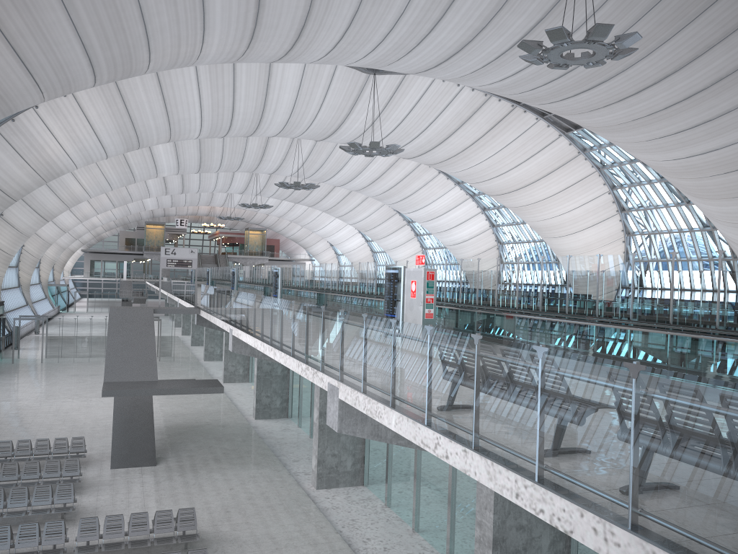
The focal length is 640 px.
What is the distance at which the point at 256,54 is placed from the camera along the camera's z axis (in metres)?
27.9

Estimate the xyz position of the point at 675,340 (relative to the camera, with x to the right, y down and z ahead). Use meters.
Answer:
(4.59, 0.95, 9.57)

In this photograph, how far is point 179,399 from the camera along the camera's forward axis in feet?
107

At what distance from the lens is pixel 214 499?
725 inches

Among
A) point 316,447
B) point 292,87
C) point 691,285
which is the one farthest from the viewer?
point 292,87

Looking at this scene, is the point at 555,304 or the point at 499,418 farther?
the point at 555,304

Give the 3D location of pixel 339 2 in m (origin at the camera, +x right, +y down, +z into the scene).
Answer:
(-1.14, -10.44, 24.33)

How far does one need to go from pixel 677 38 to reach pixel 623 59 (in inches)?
89.5

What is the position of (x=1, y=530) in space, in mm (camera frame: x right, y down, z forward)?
(-8058, 5548, 13998)

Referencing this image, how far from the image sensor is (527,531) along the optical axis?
10.7m

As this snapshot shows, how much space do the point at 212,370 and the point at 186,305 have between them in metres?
11.7

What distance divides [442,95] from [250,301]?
30002 millimetres

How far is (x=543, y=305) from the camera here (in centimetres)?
1509

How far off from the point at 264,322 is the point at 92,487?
9.06 metres

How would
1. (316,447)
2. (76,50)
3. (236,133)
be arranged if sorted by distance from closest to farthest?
(316,447) → (76,50) → (236,133)

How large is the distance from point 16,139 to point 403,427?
35.8 metres

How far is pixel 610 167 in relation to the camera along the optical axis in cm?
4655

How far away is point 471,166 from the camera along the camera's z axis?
50070mm

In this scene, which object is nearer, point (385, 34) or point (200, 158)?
point (385, 34)

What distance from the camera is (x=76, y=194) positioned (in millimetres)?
56056

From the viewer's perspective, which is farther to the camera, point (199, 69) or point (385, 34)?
point (199, 69)

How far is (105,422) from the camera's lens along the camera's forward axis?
27272 millimetres

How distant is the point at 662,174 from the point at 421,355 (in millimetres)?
39112
